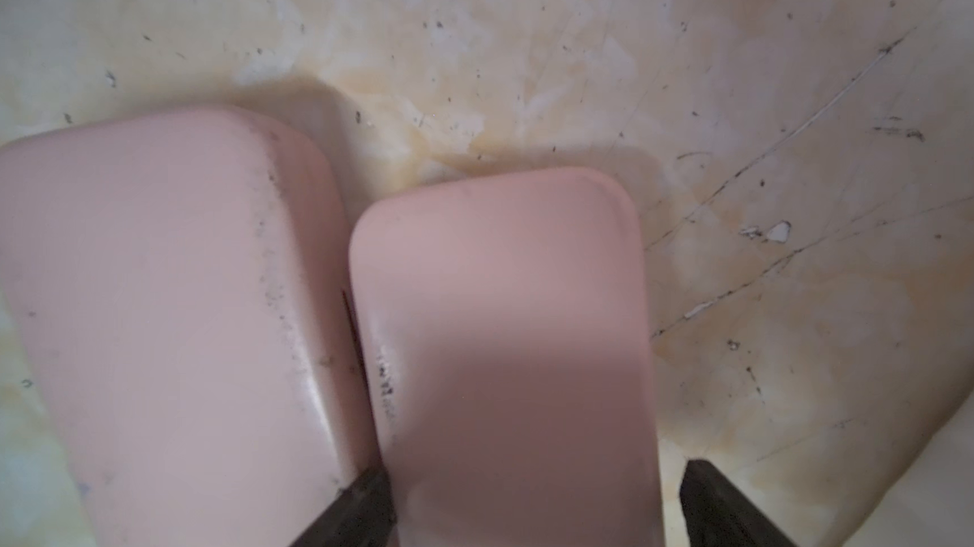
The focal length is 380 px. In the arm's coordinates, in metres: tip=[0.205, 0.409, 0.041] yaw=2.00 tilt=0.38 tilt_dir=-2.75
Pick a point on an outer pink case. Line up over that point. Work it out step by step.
Outer pink case: pixel (169, 229)
Where the gripper would land: (531, 443)
Gap right in the picture ≈ -0.083 m
Gap up in the picture ≈ 0.062 m
Picture right, in the arm's axes = (cos(yaw), sin(yaw)) = (cos(2.00), sin(2.00)) = (-0.416, 0.909)
Picture up, in the arm's axes = (-sin(yaw), cos(yaw)) = (-0.909, -0.416)
Move = gap right × picture right + gap up × picture up = -0.083 × (-0.416, 0.909) + 0.062 × (-0.909, -0.416) = (-0.022, -0.101) m
Target = tip + move = (0.205, 0.409) + (-0.022, -0.101) = (0.183, 0.308) m
Distance to move = √((-0.022)² + (-0.101)²) = 0.103 m
Lined up before the move (within 0.02 m)? 0.103 ≥ 0.02, so no
